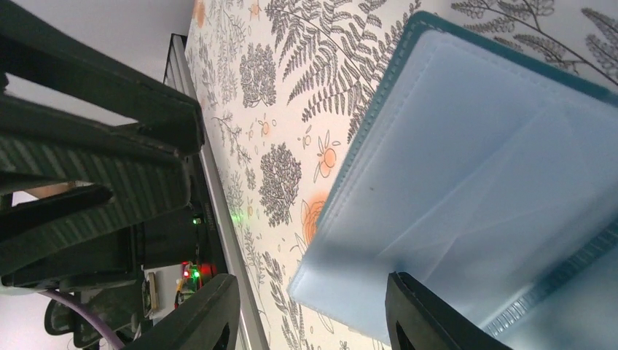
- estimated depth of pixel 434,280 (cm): 8.7
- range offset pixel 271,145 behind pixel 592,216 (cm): 15.9
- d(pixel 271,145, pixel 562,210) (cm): 18.4
